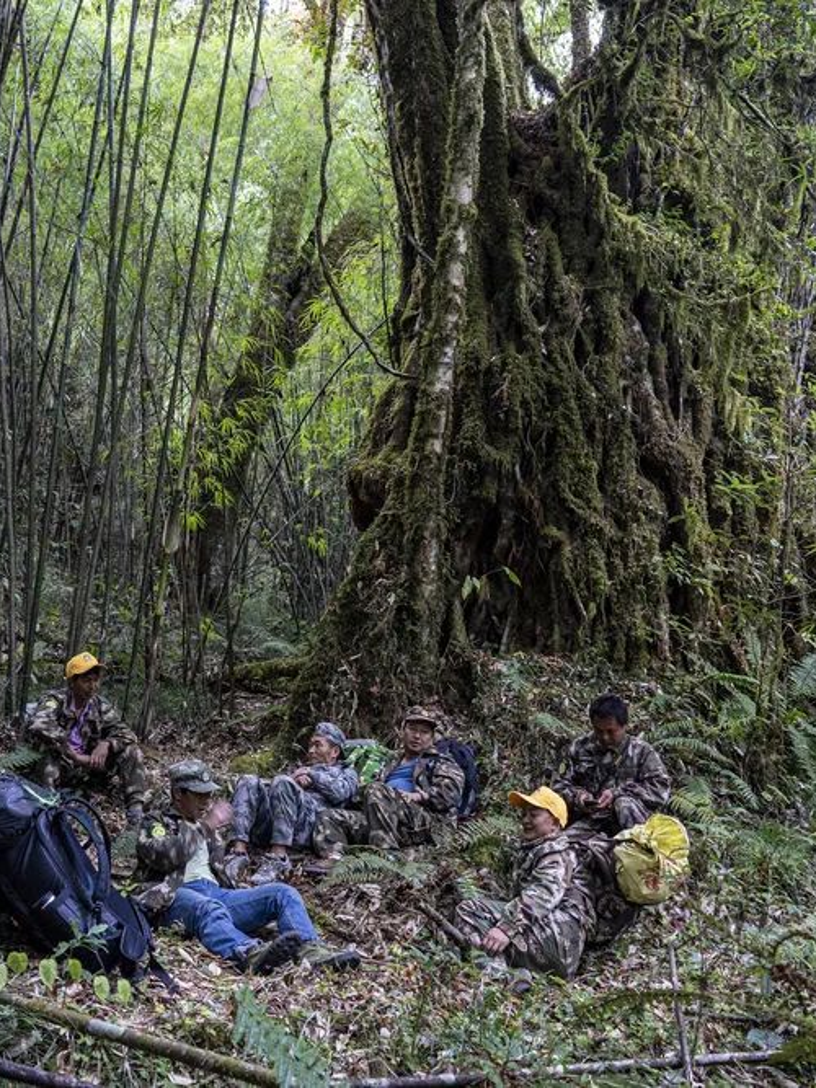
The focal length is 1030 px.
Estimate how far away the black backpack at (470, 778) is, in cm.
475.0
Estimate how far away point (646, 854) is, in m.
3.50
